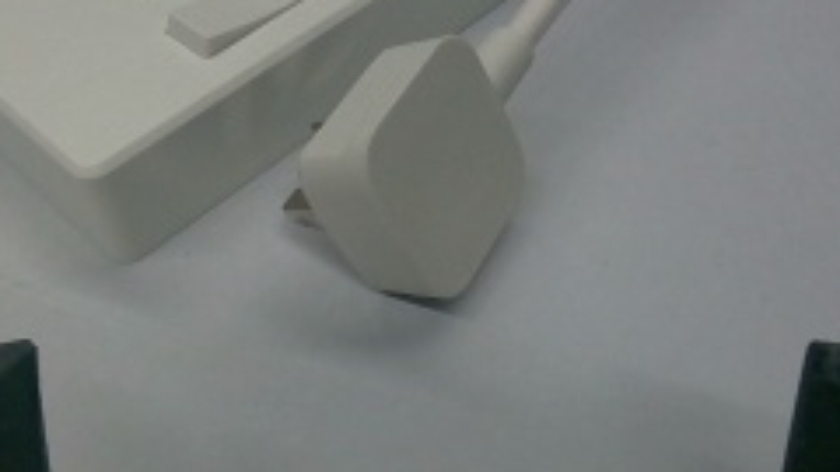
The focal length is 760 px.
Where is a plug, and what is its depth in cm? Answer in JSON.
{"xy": [414, 162], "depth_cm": 12.2}
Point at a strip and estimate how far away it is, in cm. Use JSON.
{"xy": [180, 19], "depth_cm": 14.9}
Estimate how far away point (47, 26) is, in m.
0.155
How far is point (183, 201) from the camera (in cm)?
15.0
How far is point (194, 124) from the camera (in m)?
0.141
